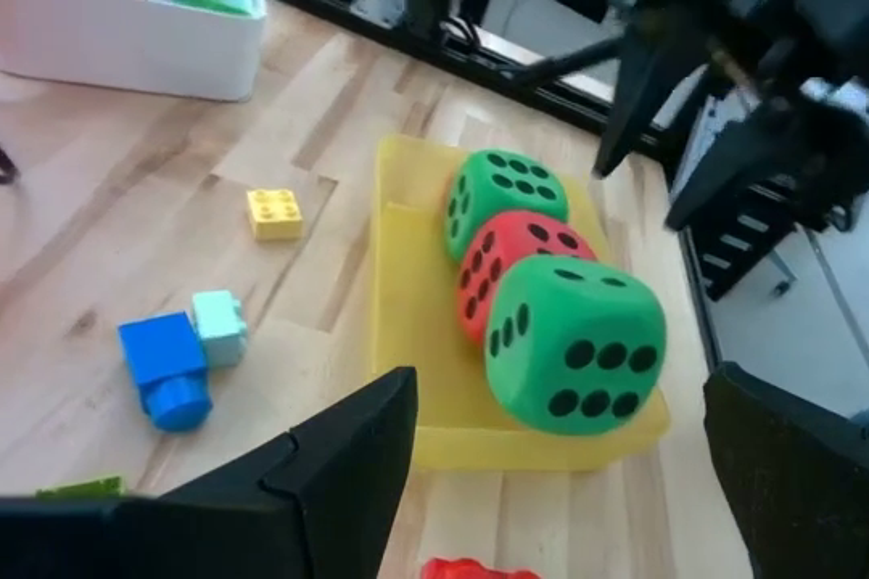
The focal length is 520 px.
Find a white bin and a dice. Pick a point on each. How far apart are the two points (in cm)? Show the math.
White bin: at (139, 45), depth ≈ 40.0 cm
Dice: at (575, 340), depth ≈ 25.8 cm
Difference across the image ≈ 38.6 cm
Depth difference = 40.0 - 25.8 = 14.2 cm
Total distance = sqrt(difference across the image^2 + depth difference^2) = sqrt(38.6^2 + 14.2^2) = 41.1 cm
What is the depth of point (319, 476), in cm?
6.4
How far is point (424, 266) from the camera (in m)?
0.426
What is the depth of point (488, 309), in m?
0.347
